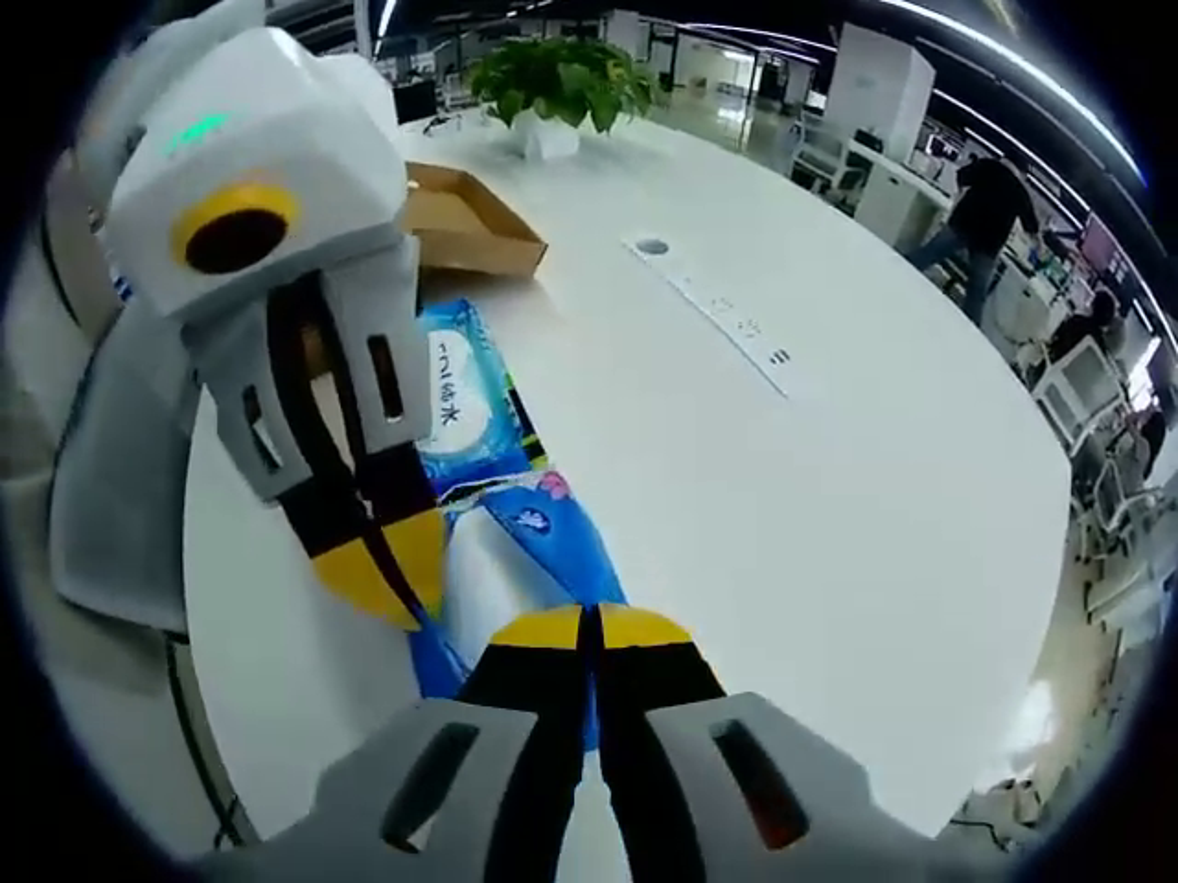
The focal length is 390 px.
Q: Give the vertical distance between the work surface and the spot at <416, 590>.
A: 10.5 cm.
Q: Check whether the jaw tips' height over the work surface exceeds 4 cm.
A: Yes.
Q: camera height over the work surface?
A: 23.0 cm.
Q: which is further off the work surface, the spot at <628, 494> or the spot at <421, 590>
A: The spot at <421, 590>.
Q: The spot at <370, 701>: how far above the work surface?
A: 0.0 cm.
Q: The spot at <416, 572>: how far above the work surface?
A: 11.0 cm.
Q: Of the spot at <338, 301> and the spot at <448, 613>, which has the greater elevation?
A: The spot at <338, 301>.
